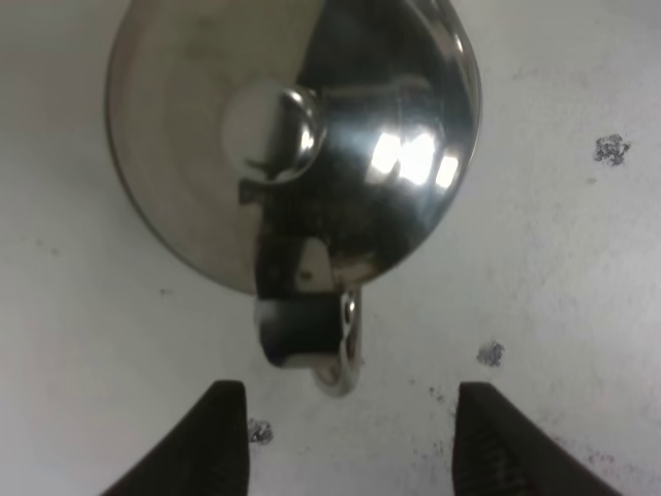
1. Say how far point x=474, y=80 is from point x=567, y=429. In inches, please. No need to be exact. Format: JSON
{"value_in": 5}
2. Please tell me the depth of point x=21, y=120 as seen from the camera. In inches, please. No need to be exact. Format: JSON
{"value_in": 9}
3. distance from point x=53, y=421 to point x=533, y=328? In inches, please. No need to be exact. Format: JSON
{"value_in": 7}
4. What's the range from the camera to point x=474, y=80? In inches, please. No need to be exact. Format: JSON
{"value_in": 8}
